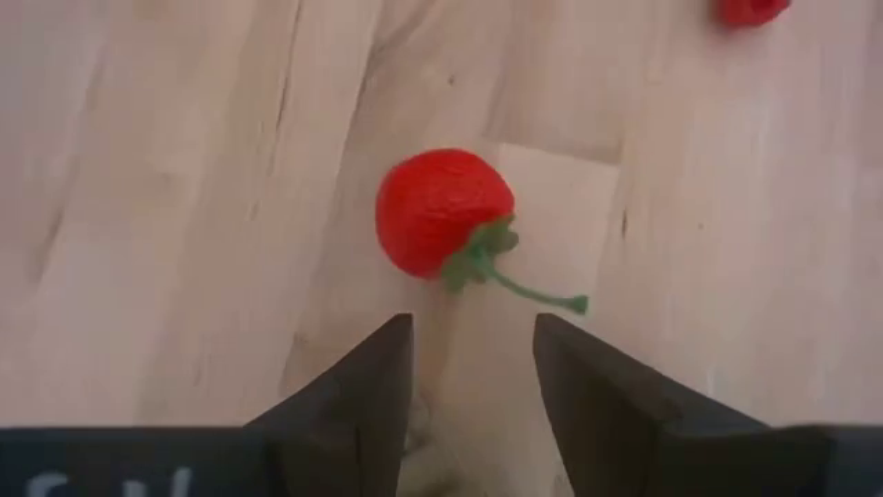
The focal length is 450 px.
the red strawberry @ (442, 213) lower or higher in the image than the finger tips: higher
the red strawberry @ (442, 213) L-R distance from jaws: left by 1cm
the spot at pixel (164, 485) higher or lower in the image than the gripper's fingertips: lower
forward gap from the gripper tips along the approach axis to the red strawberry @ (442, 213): 3cm
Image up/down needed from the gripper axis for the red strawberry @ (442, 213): up
